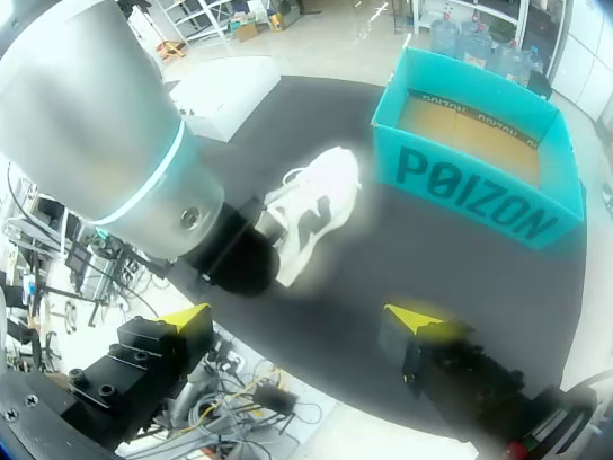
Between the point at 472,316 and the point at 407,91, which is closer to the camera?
the point at 472,316

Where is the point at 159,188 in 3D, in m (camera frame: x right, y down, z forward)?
(-0.081, -0.022, 0.112)

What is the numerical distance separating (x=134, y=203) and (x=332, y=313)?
1.177 feet

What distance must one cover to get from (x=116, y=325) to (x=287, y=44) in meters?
3.413

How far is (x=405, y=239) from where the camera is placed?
0.405 metres

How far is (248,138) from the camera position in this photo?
23.17 inches

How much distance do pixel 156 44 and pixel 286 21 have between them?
2807mm

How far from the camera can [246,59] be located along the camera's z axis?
1.981ft

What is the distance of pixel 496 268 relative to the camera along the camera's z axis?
1.102 ft

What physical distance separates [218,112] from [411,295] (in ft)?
1.958

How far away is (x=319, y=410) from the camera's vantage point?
86.0 cm

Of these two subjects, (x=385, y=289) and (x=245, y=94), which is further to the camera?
(x=245, y=94)

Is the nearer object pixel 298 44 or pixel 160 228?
pixel 160 228

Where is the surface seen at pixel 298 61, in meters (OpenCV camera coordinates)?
(-0.075, -1.722, 1.997)

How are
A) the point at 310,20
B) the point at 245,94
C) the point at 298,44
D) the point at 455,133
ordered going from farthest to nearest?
the point at 310,20
the point at 298,44
the point at 245,94
the point at 455,133

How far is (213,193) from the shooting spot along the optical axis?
6.47 inches

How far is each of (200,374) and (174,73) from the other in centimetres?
409.7

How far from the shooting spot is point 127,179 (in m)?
0.095

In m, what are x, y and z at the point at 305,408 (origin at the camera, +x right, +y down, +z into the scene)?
(0.004, 0.827, 0.874)

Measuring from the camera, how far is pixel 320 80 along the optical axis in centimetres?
60.9

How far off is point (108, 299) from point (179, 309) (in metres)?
0.950

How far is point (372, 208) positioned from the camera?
440 millimetres

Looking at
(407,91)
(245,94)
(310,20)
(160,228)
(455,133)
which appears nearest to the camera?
(160,228)
